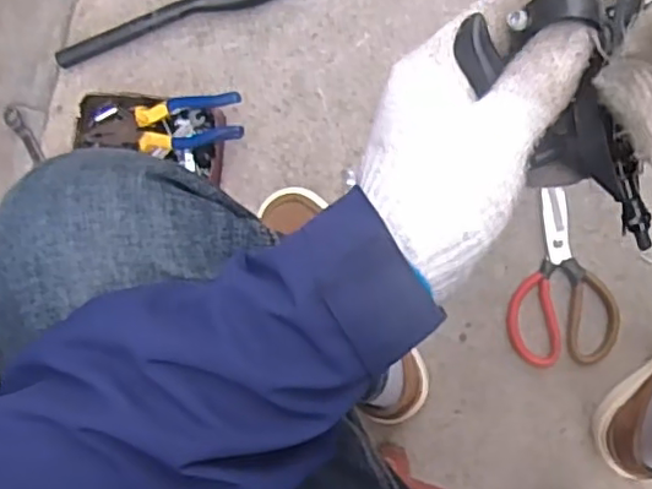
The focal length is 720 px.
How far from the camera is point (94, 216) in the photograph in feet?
1.15

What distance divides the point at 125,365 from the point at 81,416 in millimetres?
24

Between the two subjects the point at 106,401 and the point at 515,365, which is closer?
the point at 106,401

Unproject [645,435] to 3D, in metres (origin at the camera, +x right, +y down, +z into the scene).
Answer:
(0.311, 0.186, 0.690)

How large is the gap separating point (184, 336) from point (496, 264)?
0.56 meters

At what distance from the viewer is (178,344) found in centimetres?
29.8

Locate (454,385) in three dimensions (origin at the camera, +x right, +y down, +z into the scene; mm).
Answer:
(144, 157, 811)

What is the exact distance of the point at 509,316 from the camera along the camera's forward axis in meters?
0.80

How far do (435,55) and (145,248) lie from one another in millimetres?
164

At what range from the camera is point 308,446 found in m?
0.34

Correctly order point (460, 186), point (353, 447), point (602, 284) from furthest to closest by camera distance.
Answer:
1. point (602, 284)
2. point (353, 447)
3. point (460, 186)

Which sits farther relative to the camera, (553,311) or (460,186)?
(553,311)

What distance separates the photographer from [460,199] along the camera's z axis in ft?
0.93

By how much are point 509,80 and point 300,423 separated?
0.17m

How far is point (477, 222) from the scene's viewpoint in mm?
285

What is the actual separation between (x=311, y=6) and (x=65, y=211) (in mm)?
555

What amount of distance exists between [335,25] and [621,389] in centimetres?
52.1

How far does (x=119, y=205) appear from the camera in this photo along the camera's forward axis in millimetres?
352

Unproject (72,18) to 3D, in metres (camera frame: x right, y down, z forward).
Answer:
(-0.296, -0.267, 0.864)

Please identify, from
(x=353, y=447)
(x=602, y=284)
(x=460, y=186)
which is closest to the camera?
(x=460, y=186)

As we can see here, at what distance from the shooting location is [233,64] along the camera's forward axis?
843 millimetres

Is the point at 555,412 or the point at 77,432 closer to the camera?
the point at 77,432

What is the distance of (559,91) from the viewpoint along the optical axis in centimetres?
28.9
